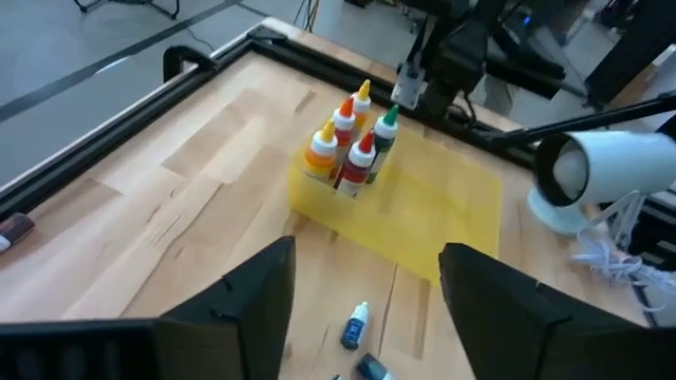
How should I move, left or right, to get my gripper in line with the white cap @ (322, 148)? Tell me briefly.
Hmm, left.

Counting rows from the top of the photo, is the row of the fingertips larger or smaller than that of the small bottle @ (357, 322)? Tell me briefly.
The row number is smaller for the fingertips.

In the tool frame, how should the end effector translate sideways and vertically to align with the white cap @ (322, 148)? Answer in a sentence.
Move the gripper 3.1cm left and 2.4cm down.

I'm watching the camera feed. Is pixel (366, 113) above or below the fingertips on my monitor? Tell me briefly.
In the 2D image, pixel (366, 113) is above the fingertips.

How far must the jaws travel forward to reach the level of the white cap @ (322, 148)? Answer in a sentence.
The white cap @ (322, 148) is 26.3cm ahead.

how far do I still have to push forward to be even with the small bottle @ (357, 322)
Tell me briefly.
Approximately 16.8cm.

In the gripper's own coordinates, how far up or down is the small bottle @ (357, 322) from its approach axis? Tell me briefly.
Looks like 17.2cm down.

